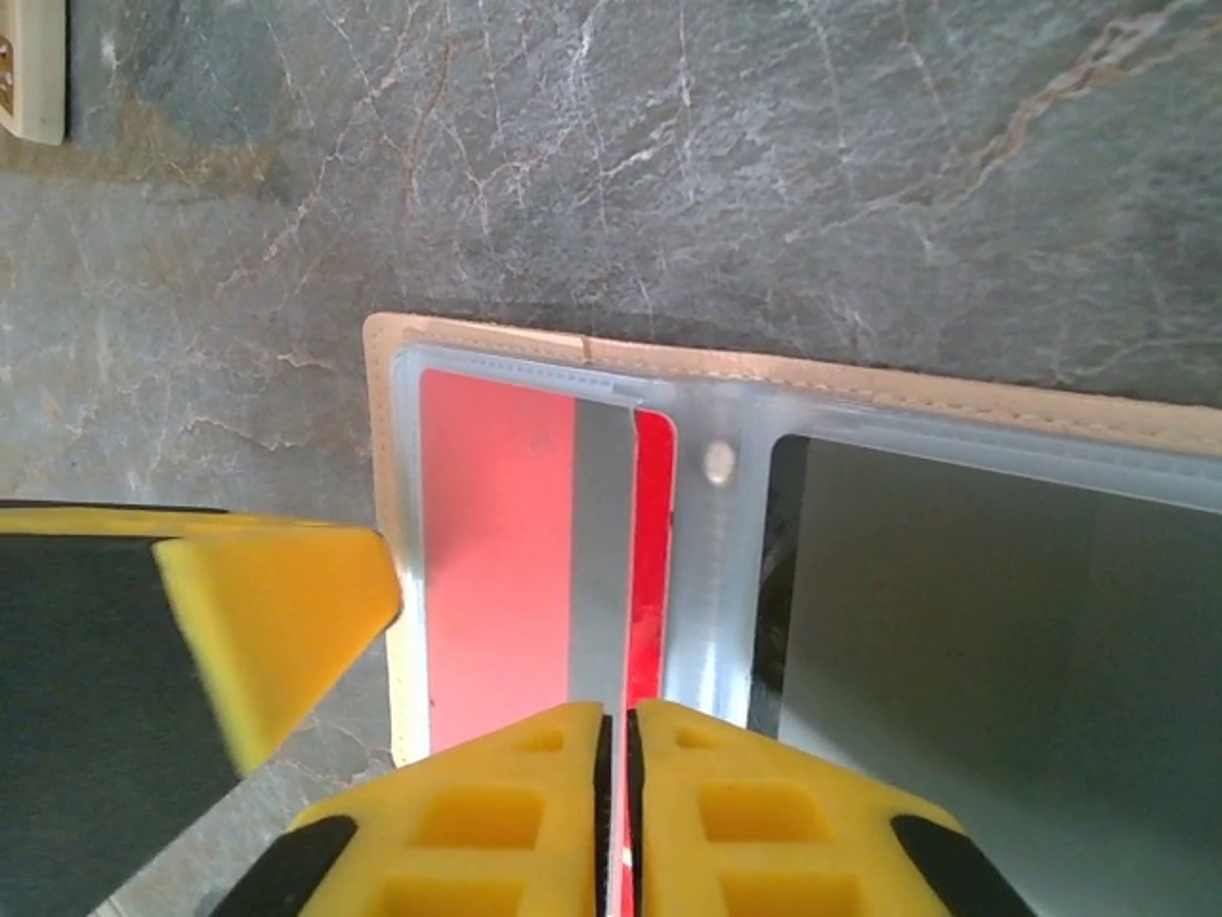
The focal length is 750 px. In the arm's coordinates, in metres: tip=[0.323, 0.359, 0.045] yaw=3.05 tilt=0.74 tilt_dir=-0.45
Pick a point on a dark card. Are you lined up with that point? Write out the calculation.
Dark card: at (993, 631)
Going straight down, the gripper lands at: (717, 667)
Gap right in the picture ≈ 0.037 m
Gap up in the picture ≈ 0.016 m
Picture right, in the arm's axes = (cos(yaw), sin(yaw)) = (cos(3.05), sin(3.05)) = (-0.996, 0.091)
Picture up, in the arm's axes = (-sin(yaw), cos(yaw)) = (-0.091, -0.996)
Move = gap right × picture right + gap up × picture up = 0.037 × (-0.996, 0.091) + 0.016 × (-0.091, -0.996) = (-0.038, -0.013) m
Target = tip + move = (0.323, 0.359) + (-0.038, -0.013) = (0.285, 0.346) m
Distance to move = √((-0.038)² + (-0.013)²) = 0.040 m
Lined up (within 0.02 m)? 0.040 ≥ 0.02, so no
